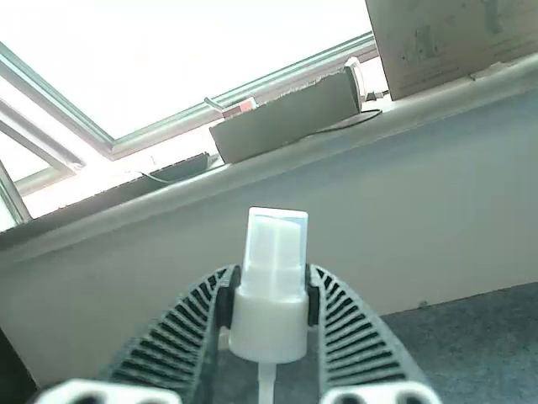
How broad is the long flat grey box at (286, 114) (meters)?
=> About 0.051 m.
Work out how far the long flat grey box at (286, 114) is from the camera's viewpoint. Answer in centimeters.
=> About 41.7 cm.
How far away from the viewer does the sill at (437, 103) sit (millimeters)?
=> About 393 mm.
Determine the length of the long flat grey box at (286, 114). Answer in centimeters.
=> About 17.3 cm.
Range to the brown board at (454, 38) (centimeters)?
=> About 40.4 cm.
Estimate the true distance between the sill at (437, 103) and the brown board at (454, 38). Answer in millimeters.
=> About 77 mm.
